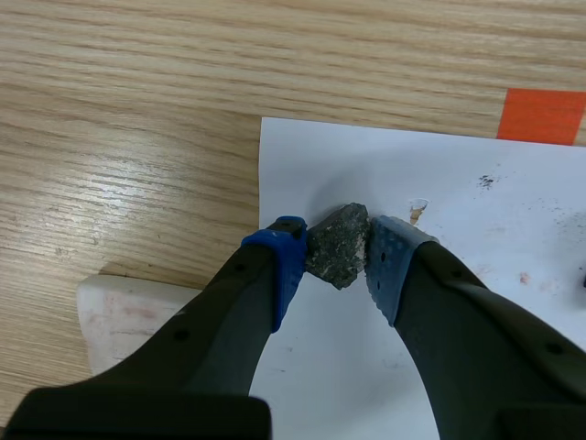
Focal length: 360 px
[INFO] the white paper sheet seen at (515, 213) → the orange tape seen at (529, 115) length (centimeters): 2.9
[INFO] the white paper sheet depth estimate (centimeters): 11.0
